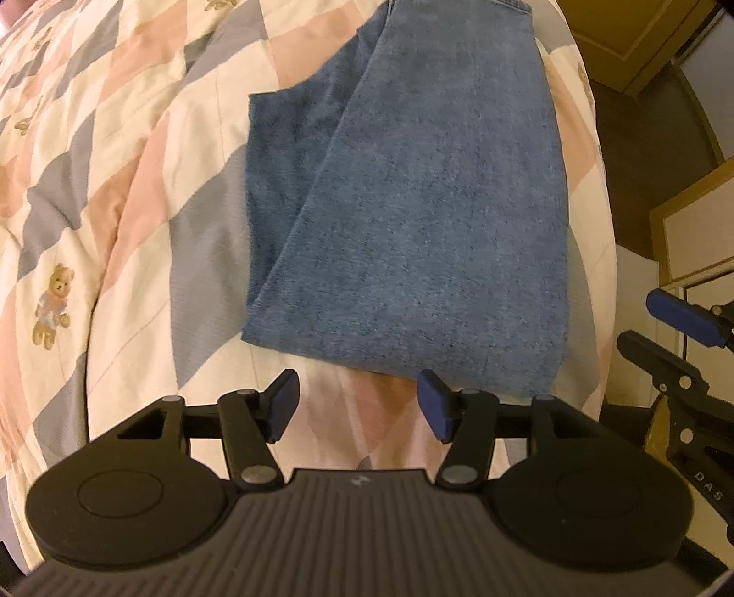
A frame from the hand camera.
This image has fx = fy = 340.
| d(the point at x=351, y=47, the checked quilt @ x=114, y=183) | 26.2 centimeters |
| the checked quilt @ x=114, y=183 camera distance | 25.9 centimeters |
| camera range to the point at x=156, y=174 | 25.6 centimeters |
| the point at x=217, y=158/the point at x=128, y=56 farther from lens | The point at x=128, y=56 |
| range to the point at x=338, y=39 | 28.4 centimeters |
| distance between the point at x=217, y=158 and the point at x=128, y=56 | 29.0 centimeters |
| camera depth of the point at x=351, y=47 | 26.2 centimeters |
